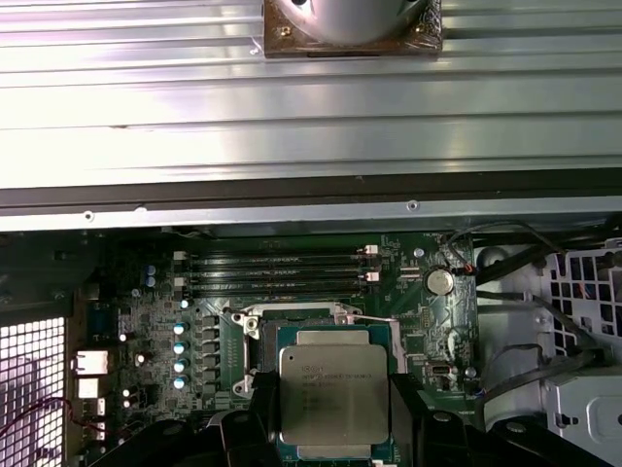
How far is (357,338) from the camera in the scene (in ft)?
0.510

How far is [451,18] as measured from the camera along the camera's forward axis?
343 millimetres

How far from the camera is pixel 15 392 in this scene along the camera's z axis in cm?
22.9

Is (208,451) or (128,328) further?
(128,328)

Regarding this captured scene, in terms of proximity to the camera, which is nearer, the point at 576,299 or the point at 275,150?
the point at 576,299

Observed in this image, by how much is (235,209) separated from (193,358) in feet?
0.616

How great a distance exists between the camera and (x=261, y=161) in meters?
0.332

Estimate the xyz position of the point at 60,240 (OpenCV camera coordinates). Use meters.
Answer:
(-0.149, 0.001, 0.226)

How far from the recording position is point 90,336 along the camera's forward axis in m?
0.296

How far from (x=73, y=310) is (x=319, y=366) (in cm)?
21.8

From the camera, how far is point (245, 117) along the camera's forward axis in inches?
13.24

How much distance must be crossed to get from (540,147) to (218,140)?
27.9cm

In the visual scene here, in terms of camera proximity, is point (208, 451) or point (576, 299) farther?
point (576, 299)

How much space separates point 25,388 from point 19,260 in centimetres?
9.5

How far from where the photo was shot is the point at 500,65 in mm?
334

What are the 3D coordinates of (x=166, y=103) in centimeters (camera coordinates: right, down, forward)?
(-12.8, -12.0, 33.9)

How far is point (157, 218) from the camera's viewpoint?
0.163 meters

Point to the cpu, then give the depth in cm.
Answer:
(334,394), 15.2 cm
